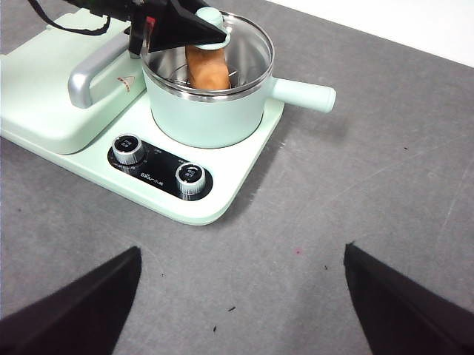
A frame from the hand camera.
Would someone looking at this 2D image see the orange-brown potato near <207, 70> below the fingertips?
No
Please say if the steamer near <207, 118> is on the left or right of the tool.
Left
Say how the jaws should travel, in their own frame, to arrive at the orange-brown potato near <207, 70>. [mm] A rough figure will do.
41 mm left, 46 mm up, 307 mm forward
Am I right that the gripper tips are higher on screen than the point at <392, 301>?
Yes
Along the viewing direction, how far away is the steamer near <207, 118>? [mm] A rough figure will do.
Approximately 379 mm
